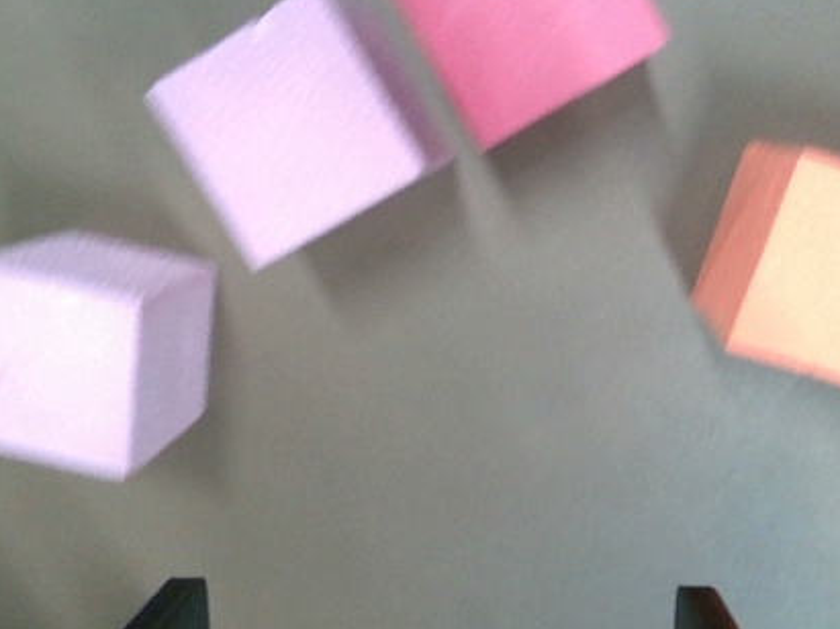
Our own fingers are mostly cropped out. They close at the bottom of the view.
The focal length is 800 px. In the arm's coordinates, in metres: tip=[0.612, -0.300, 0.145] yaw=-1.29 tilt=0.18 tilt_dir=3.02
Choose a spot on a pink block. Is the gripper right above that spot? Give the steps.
Pink block: pixel (84, 327)
Going straight down, the gripper lands at: (493, 388)
Gap right in the image: about -0.127 m
Gap up in the image: about 0.039 m
Image right, in the arm's axes = (cos(yaw), sin(yaw)) = (cos(-1.29), sin(-1.29)) = (0.277, -0.961)
Image up, in the arm's axes = (-sin(yaw), cos(yaw)) = (0.961, 0.277)
Move = gap right * image right + gap up * image up = -0.127 * (0.277, -0.961) + 0.039 * (0.961, 0.277) = (0.002, 0.133) m
New position = tip + move = (0.612, -0.300) + (0.002, 0.133) = (0.614, -0.167) m
Length of the move = sqrt(0.002^2 + 0.133^2) = 0.133 m
Lined up (within 0.02 m)? 0.133 >= 0.02, so no
